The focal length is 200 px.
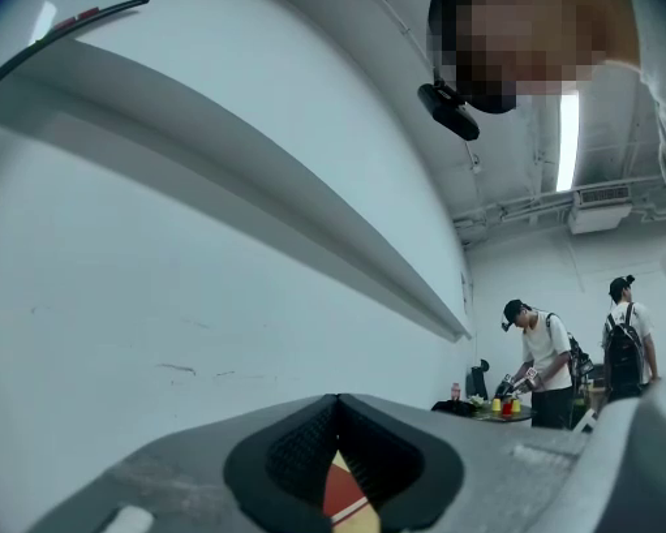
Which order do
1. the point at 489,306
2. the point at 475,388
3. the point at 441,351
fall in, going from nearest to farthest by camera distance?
1. the point at 441,351
2. the point at 475,388
3. the point at 489,306

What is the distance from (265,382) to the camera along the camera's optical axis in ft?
1.36

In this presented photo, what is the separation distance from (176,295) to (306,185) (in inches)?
15.99

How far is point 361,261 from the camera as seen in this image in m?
0.84

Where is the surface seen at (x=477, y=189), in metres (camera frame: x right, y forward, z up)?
(1.751, 2.058, 0.986)

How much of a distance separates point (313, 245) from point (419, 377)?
3.613 ft

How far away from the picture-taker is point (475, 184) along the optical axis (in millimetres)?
1994

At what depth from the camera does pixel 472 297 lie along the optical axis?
273.9 cm

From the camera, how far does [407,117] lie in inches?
61.61

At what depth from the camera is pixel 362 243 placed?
73.4 cm

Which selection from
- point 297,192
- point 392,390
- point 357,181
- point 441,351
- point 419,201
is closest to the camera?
point 297,192

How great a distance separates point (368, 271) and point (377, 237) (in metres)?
0.22

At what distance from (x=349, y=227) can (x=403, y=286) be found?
22.94 inches

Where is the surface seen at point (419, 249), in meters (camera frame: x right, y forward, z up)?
(0.447, 0.984, 0.095)

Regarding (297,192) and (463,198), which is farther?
(463,198)

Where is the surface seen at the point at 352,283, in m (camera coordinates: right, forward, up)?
(0.078, 0.770, -0.066)

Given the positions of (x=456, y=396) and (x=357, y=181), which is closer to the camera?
(x=357, y=181)

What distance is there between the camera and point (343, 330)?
2.191 feet

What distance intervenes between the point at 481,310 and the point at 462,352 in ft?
2.72

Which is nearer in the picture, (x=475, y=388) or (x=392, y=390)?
(x=392, y=390)

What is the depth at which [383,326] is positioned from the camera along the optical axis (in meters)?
0.88

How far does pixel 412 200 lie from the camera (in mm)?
1110

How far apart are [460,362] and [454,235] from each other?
1.68 metres
